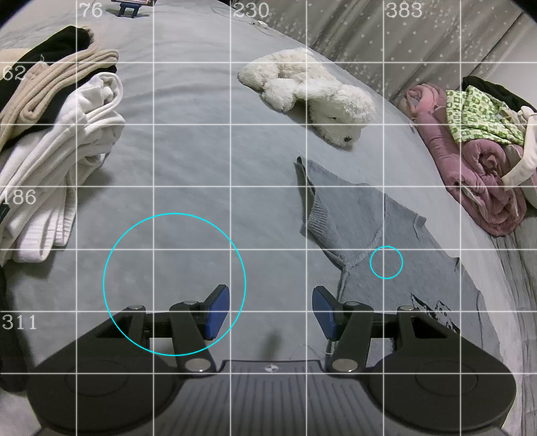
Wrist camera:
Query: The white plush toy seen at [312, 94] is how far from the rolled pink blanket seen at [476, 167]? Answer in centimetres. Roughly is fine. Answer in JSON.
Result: {"answer_cm": 81}
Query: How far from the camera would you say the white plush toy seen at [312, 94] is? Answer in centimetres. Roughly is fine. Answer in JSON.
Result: {"answer_cm": 39}
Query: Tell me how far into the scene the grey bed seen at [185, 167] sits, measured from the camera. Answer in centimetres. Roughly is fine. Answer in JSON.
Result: {"answer_cm": 25}
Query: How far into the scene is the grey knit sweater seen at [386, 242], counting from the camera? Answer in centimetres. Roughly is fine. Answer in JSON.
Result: {"answer_cm": 35}
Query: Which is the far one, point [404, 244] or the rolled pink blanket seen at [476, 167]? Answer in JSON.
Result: {"answer": "rolled pink blanket seen at [476, 167]"}
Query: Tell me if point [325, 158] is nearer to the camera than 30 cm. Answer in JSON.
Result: {"answer": false}
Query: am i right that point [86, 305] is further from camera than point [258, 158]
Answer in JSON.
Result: {"answer": false}
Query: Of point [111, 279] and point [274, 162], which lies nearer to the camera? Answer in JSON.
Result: {"answer": "point [111, 279]"}
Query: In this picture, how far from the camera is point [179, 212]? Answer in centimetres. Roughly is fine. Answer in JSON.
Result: {"answer_cm": 22}
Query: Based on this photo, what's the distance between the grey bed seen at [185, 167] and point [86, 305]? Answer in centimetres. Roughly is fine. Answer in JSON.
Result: {"answer_cm": 17}
